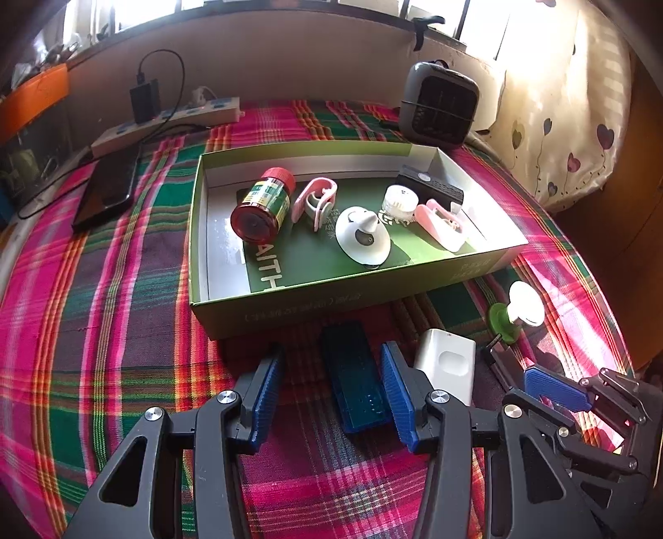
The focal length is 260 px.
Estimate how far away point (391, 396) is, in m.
0.09
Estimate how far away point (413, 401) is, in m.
0.07
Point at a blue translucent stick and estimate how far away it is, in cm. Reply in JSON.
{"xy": [356, 382], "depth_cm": 11.0}
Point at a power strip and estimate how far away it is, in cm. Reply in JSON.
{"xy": [217, 113], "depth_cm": 27.8}
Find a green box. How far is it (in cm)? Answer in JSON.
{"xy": [332, 301], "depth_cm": 12.4}
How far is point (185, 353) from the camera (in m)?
0.12
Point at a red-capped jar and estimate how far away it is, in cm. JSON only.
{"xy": [263, 203], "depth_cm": 14.1}
